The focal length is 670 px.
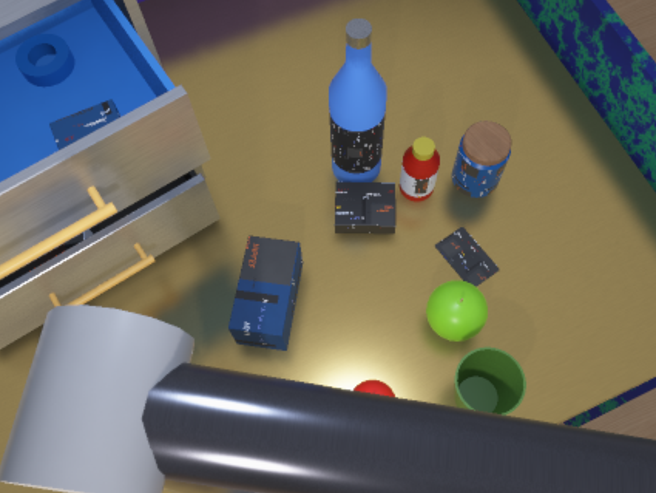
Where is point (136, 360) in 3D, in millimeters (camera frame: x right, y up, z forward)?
(-100, -60, 352)

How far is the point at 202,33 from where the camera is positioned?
1162 millimetres

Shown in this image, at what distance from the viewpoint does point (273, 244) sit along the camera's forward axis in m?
0.915

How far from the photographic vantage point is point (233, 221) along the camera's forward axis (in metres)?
1.014

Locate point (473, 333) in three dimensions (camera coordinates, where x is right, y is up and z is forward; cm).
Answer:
(19.1, -11.4, 88.1)

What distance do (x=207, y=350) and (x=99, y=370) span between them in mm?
599

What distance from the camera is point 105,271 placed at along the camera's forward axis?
930mm

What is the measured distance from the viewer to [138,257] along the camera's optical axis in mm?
951

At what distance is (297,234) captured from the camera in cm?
100.3

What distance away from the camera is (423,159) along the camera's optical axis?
93.1cm

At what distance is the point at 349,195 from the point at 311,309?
179 millimetres

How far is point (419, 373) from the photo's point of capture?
0.913 meters

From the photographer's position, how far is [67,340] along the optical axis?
1.155 feet

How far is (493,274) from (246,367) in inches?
14.75

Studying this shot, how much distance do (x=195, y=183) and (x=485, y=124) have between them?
1.342 ft

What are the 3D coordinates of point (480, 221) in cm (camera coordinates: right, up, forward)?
(22.8, 3.6, 100.2)
